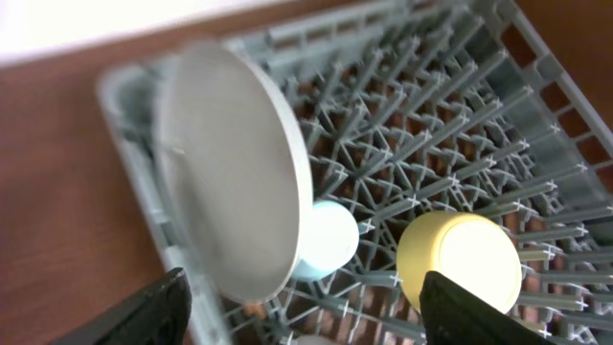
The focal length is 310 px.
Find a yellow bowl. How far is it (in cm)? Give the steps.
Location: (460, 260)
Opposite edges: (396, 261), (520, 262)
Size in the image = √((520 - 396)² + (262 - 261)²) = 124 px
Actual size ≈ 11.7 cm
Distance from the camera = focal length · actual size / size in the image = 310 · 11.7 / 124 = 29.2 cm
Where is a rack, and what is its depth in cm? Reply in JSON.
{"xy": [431, 125], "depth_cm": 43.1}
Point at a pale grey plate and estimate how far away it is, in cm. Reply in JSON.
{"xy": [225, 163], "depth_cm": 23.2}
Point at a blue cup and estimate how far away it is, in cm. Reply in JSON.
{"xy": [331, 240], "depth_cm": 25.5}
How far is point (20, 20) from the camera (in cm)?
33.7
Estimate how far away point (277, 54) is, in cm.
35.2
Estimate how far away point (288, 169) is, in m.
0.18
